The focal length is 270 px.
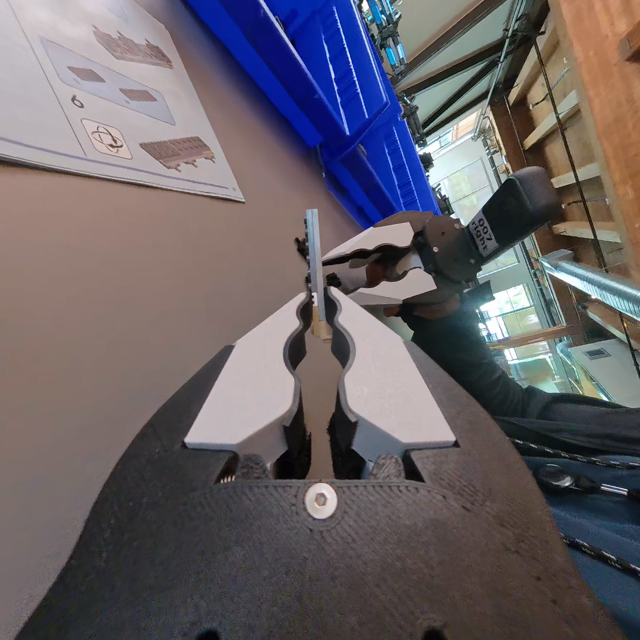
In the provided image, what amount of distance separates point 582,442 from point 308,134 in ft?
1.502

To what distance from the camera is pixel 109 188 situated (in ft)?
0.396

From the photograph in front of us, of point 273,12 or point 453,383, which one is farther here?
point 273,12

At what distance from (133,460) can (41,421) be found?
0.047m

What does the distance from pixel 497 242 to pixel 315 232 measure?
0.616ft

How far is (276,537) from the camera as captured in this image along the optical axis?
4.6 centimetres

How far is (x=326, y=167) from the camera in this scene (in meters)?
0.370

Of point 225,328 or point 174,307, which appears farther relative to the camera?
point 225,328

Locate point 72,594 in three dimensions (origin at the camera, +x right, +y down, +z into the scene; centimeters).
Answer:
(-4.0, 4.4, 4.3)

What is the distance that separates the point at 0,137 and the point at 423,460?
0.550 feet

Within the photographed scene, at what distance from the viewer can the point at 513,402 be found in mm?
382

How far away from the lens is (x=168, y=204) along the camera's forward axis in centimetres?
14.4

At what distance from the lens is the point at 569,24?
326.1cm

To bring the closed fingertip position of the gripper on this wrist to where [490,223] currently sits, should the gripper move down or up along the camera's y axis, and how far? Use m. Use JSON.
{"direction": "up", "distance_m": 0.071}

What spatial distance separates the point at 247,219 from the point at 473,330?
0.323 meters

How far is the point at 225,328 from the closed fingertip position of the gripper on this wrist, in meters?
0.056

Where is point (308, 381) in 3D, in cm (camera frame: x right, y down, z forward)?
(-0.8, 4.4, 19.4)

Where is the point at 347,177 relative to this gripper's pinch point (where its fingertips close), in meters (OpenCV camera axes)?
(0.038, -0.184, 0.226)

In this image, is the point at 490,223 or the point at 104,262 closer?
the point at 104,262

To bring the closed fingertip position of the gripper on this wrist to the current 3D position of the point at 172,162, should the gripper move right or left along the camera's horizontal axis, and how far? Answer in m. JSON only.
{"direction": "left", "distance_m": 0.085}

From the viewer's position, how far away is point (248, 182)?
0.694 feet

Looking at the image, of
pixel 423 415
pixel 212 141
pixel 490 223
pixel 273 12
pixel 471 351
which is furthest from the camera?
pixel 273 12

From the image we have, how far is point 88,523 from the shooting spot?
0.051 meters

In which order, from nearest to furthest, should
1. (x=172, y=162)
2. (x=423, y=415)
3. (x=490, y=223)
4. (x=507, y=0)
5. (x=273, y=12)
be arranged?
(x=423, y=415) < (x=172, y=162) < (x=490, y=223) < (x=273, y=12) < (x=507, y=0)

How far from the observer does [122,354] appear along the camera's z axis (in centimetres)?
10.4

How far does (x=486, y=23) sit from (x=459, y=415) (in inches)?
265.47

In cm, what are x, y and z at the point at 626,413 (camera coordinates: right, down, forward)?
(33.7, 10.3, 29.6)
